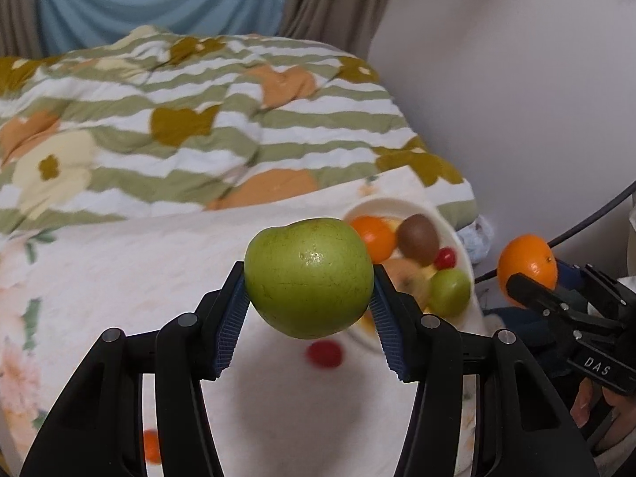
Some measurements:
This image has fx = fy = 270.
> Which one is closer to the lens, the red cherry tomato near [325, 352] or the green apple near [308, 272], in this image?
The green apple
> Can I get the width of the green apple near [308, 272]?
About 47 mm
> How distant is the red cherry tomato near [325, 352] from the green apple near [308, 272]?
About 185 mm
